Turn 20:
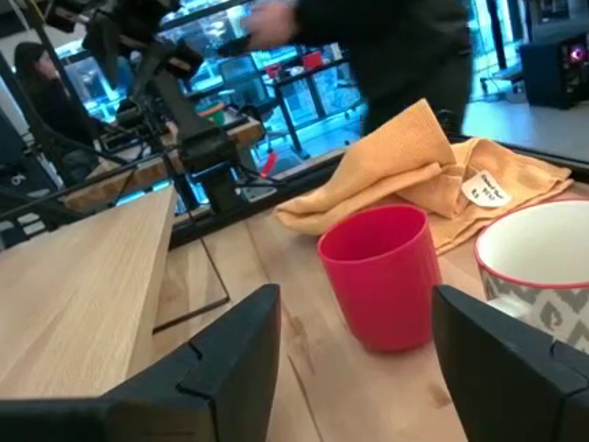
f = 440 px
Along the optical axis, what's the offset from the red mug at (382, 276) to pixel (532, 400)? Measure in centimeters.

-23.3

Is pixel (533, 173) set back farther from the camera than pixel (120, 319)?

yes

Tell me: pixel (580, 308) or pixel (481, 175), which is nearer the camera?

pixel (580, 308)

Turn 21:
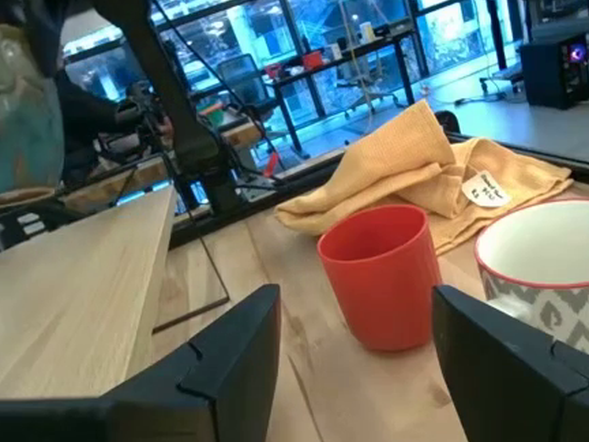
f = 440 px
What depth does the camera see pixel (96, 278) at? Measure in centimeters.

28.0

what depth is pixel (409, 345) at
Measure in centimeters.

32.4

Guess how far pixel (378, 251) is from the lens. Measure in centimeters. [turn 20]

37.3

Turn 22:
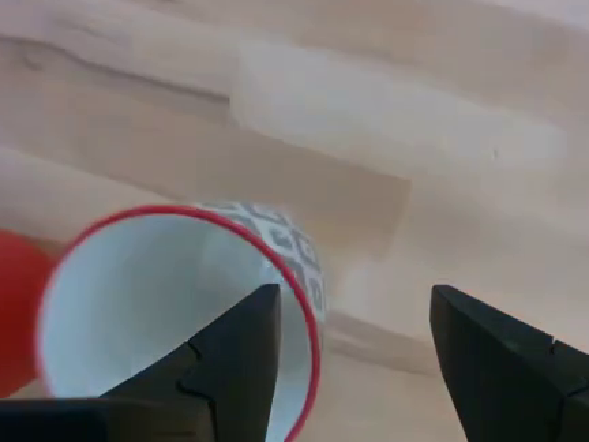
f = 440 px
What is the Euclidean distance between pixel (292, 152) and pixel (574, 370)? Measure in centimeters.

17.4

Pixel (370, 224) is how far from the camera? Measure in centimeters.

21.9

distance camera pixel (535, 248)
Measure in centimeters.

20.6

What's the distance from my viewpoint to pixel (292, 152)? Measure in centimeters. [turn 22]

22.2

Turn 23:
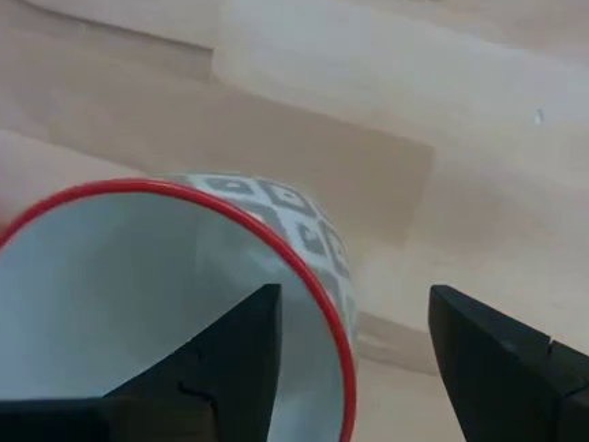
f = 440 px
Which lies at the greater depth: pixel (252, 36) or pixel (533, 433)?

pixel (252, 36)

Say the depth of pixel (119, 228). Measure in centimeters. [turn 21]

37.8

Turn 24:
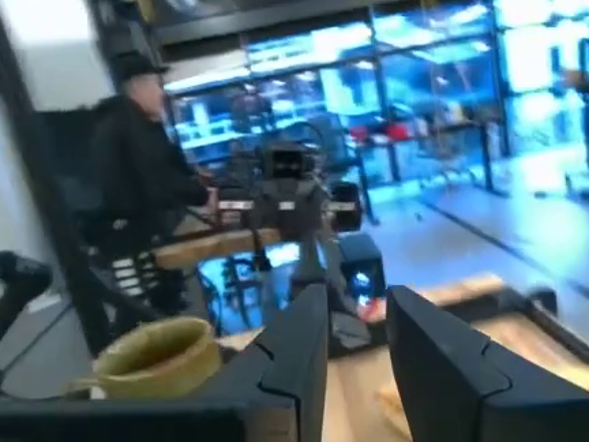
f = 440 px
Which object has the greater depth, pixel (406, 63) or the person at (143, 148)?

pixel (406, 63)

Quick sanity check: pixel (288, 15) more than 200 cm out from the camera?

yes

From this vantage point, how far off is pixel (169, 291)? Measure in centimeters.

174.2

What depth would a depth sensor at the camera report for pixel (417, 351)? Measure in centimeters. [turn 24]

8.3

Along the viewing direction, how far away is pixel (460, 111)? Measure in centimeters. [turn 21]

367.1

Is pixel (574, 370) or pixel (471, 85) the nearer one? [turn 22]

pixel (574, 370)

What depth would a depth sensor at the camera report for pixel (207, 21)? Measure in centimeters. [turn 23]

18.3

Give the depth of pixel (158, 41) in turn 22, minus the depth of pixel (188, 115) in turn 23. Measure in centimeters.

3.8

